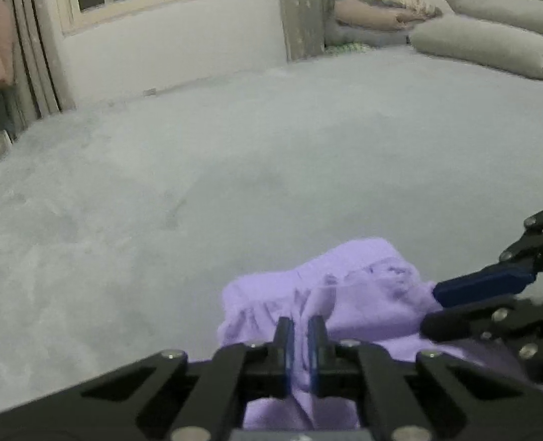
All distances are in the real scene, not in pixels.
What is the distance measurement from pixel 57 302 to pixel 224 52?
2291mm

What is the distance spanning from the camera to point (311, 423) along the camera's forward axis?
0.137m

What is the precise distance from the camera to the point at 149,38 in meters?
2.042

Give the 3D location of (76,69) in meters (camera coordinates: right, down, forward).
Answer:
(-1.216, -0.935, 1.940)

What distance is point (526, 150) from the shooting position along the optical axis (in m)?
0.380

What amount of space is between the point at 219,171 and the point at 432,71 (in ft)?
2.419

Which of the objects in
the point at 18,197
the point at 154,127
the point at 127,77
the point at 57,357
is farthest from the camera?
the point at 127,77

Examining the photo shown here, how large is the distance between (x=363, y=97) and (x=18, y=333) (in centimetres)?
65.8

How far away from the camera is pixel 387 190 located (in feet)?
1.114

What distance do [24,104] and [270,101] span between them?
180.4 cm

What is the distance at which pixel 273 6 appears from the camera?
2.202 m

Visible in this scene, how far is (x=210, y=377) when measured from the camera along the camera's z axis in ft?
0.283

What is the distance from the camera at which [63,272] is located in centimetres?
29.8

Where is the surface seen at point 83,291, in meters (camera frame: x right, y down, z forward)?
(-0.152, 0.055, 0.269)

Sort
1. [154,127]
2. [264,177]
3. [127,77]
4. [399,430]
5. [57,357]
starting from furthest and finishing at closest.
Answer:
[127,77] → [154,127] → [264,177] → [57,357] → [399,430]

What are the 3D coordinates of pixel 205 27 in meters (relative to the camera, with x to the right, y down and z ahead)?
(-0.437, -1.228, 2.130)

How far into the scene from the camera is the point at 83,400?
6.8 cm

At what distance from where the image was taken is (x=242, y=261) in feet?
0.905

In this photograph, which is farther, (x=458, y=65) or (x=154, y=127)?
(x=458, y=65)

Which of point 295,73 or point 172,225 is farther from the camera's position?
point 295,73

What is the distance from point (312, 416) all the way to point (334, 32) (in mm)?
2405

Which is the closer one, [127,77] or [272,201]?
[272,201]

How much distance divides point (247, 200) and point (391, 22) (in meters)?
1.838
